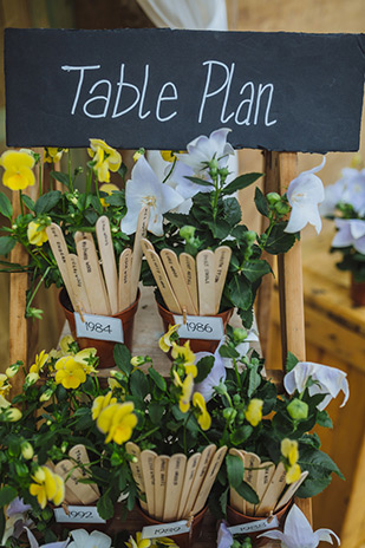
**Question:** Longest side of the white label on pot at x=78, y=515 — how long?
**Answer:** about 6.0 cm

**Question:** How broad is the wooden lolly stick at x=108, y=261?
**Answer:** about 1.5 cm

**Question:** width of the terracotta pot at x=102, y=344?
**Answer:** about 9.9 cm

